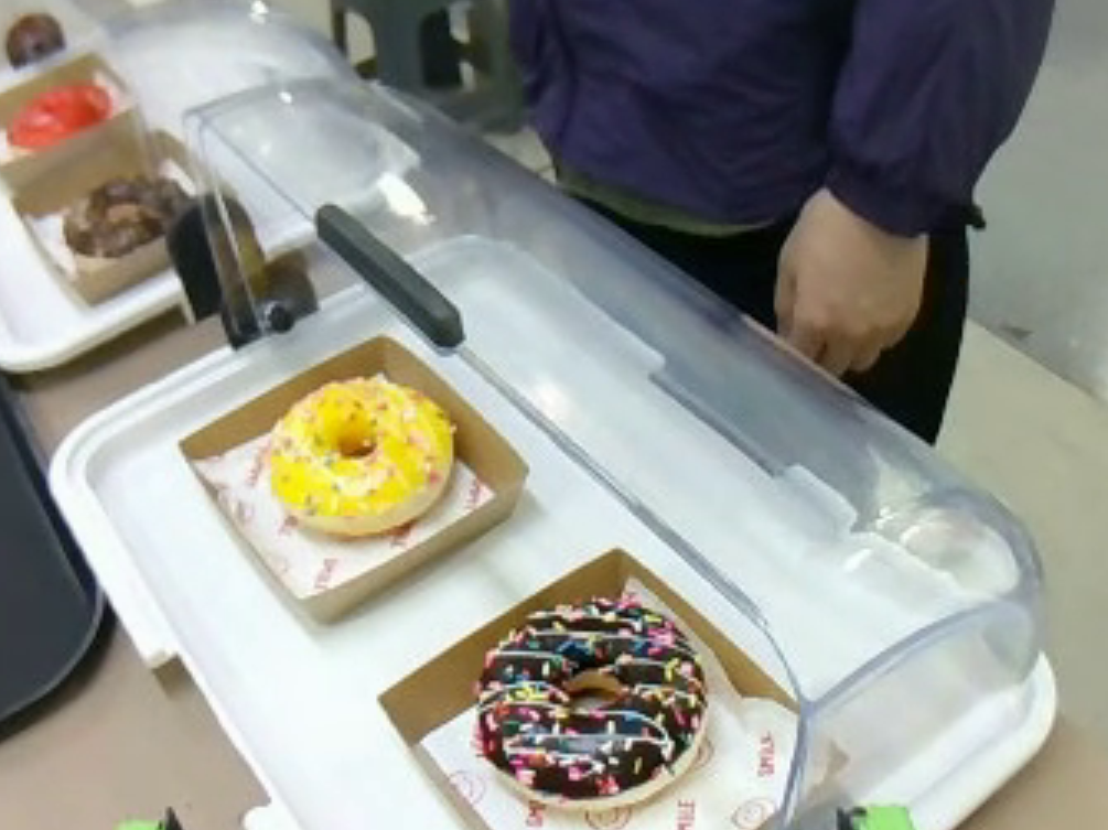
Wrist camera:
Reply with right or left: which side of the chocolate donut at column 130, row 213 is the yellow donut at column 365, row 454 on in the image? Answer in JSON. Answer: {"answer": "right"}
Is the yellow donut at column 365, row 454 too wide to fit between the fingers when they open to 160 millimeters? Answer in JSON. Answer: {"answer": false}
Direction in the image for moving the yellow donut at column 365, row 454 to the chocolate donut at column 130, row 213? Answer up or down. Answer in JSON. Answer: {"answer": "up"}
